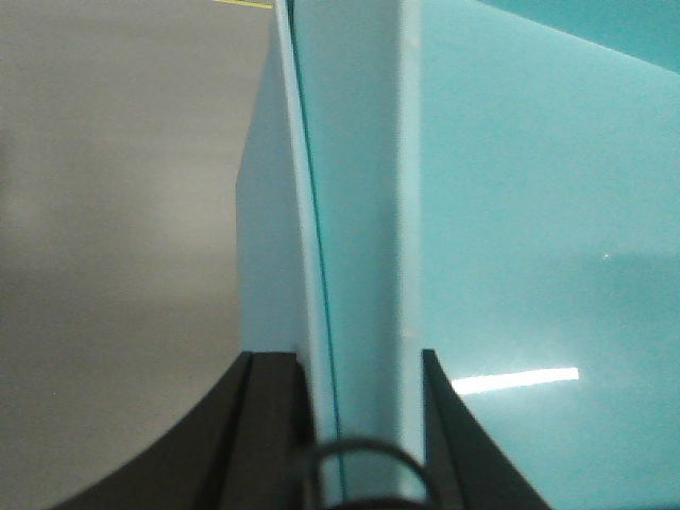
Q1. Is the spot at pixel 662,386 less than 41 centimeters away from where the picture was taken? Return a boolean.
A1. True

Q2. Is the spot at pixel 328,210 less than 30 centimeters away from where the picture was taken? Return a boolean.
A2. True

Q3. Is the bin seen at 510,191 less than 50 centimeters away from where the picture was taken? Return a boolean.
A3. True

